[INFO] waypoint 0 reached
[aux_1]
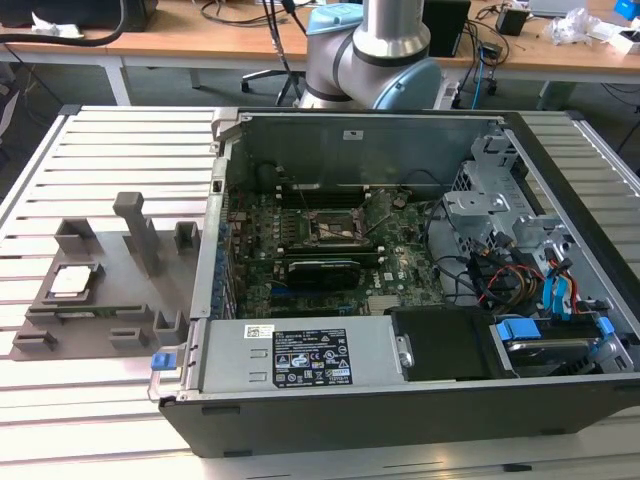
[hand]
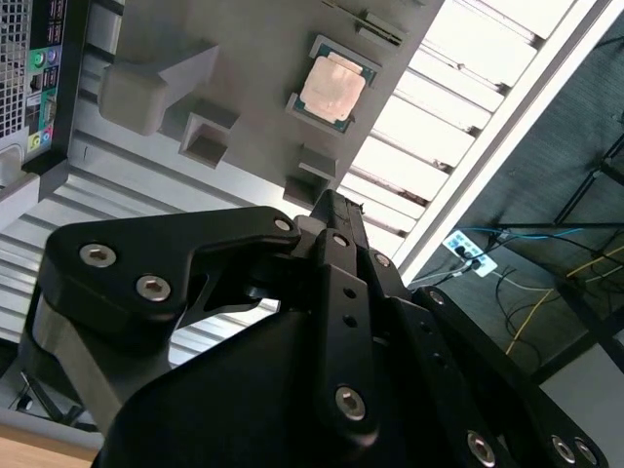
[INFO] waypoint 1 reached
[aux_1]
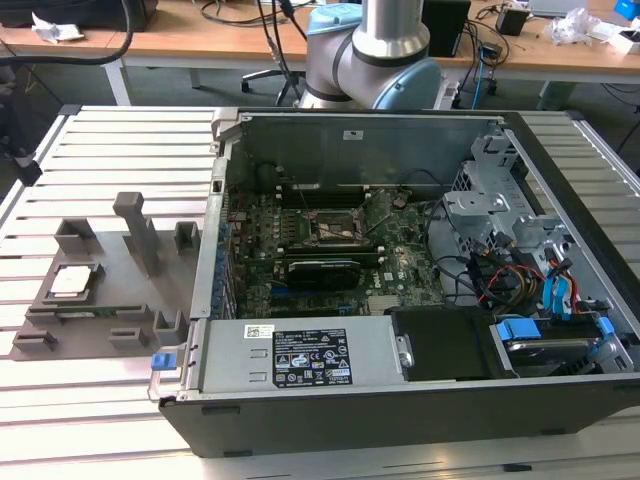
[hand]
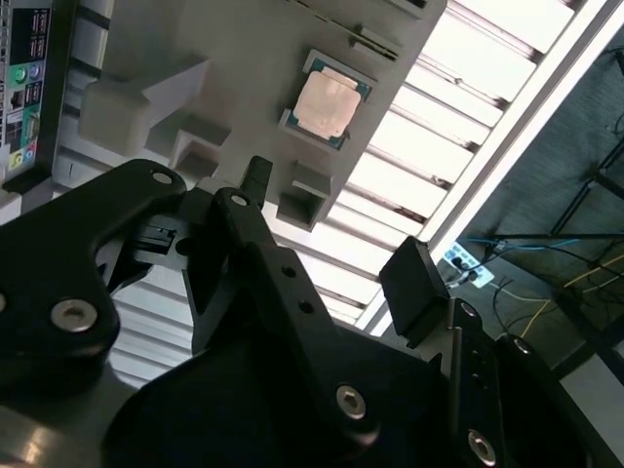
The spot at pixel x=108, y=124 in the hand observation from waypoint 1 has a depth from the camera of 182 millimetres.
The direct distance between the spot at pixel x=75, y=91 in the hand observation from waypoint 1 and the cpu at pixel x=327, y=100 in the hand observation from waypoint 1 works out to 208 millimetres.
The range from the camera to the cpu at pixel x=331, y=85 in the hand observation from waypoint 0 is 303 millimetres.
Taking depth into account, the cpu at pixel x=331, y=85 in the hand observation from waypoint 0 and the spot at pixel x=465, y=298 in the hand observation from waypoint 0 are 1401 millimetres apart.
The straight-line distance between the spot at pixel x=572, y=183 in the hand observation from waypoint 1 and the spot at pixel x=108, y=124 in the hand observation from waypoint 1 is 1399 millimetres.
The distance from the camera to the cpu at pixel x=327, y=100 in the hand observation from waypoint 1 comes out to 294 millimetres.
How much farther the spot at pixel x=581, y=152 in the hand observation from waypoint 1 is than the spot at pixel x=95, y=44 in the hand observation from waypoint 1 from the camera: 871 millimetres.
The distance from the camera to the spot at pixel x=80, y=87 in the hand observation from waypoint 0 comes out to 332 millimetres.
